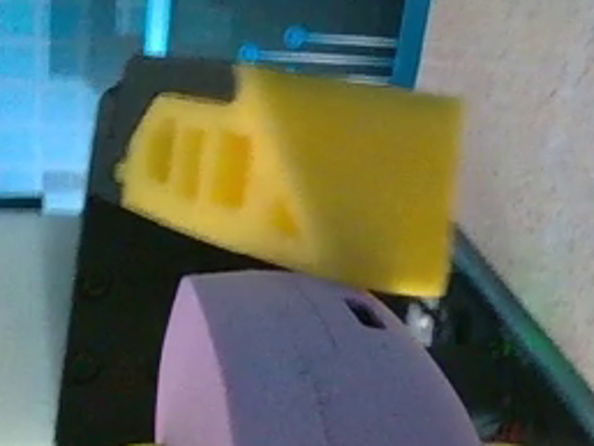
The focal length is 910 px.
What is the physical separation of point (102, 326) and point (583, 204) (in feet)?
1.304

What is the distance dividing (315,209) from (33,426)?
10.3 centimetres

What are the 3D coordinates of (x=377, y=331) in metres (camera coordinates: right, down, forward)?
(0.008, 0.011, 0.090)

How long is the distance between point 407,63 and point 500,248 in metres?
0.237

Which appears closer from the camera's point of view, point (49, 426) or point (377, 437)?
point (377, 437)

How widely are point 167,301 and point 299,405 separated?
0.329 feet

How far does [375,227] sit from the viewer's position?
0.384 feet

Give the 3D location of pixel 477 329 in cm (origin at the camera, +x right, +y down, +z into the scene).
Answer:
(12.4, 7.2, 62.3)

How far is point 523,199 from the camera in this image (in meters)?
0.580

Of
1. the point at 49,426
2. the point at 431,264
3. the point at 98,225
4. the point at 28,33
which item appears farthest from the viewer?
the point at 28,33

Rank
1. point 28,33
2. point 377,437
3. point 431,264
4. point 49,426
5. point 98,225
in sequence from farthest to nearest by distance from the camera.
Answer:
point 28,33, point 49,426, point 98,225, point 431,264, point 377,437

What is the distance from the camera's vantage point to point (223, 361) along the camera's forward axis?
83 millimetres

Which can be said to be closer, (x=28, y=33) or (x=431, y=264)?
(x=431, y=264)

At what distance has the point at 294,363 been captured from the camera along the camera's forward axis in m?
0.083

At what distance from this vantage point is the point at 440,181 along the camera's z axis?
0.119 meters

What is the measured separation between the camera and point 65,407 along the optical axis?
176 millimetres

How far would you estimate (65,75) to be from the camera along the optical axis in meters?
0.758

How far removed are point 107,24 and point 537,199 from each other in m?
0.387

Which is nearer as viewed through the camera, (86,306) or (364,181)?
(364,181)

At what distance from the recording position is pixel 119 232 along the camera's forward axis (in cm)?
17.3

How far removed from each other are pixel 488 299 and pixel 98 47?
15.03 inches

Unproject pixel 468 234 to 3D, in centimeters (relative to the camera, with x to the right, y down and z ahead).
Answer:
(12.5, 0.8, 66.0)

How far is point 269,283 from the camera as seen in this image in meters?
0.097
